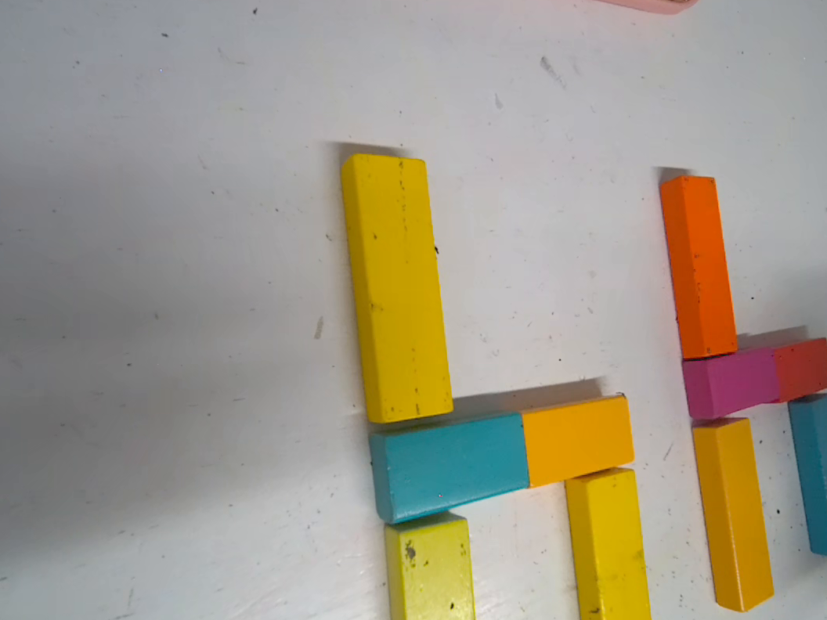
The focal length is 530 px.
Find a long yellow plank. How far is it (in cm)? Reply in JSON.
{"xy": [602, 495], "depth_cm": 23.0}
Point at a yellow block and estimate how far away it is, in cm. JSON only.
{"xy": [394, 257], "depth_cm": 19.0}
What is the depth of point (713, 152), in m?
0.31
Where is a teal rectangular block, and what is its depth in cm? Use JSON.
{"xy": [441, 466], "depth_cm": 19.3}
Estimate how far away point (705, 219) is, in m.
0.28
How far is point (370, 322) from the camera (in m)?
0.19
